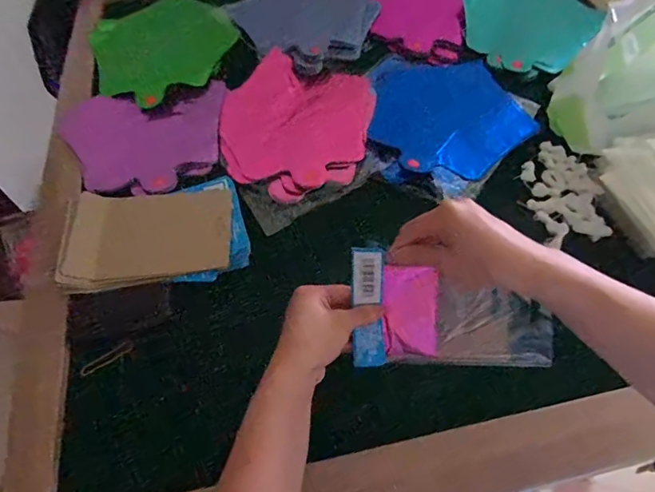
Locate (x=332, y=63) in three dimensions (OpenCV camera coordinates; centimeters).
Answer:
(0.8, -29.0, 70.7)

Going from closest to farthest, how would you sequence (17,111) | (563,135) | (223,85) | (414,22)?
(563,135), (223,85), (414,22), (17,111)

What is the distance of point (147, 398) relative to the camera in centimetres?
46.6

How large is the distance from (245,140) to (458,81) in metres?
0.338

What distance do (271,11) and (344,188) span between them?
0.437m

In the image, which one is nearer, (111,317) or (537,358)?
(537,358)

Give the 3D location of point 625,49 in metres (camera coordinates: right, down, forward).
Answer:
(0.418, -0.276, 0.623)

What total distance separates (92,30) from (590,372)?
2.908 feet

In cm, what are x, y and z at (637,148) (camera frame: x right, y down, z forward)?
(36.1, -11.4, 51.8)

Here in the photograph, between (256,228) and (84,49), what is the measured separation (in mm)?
484

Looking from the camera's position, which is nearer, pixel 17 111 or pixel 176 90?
pixel 176 90

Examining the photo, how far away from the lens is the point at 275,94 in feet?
2.148

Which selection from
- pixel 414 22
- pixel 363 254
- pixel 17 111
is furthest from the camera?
pixel 17 111

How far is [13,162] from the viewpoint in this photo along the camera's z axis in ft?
3.925

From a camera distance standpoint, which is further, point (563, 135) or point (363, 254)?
point (563, 135)

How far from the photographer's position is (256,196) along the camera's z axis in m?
0.563

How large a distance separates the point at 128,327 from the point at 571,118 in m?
0.596

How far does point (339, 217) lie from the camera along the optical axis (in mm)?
565

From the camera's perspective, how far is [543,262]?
0.345 m

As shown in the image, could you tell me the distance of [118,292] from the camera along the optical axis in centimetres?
47.8

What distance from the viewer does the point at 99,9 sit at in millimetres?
795

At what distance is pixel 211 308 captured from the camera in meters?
0.495

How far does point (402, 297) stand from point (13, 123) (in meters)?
1.229
